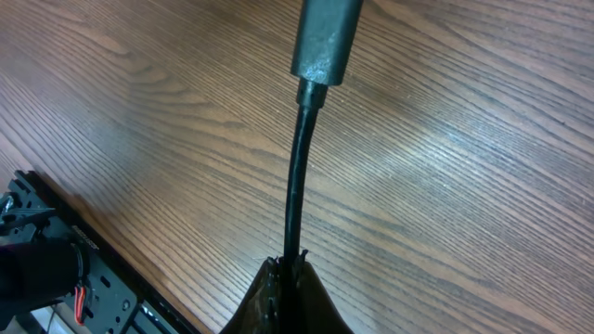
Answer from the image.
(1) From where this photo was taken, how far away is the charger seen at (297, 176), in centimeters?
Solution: 8.6 cm
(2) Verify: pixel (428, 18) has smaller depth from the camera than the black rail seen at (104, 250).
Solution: yes
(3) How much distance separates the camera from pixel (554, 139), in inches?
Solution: 8.7 in
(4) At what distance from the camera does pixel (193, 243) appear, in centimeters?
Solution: 31.4 cm
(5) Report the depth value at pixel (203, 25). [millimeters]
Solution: 326 mm
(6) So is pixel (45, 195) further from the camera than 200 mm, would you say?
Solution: yes
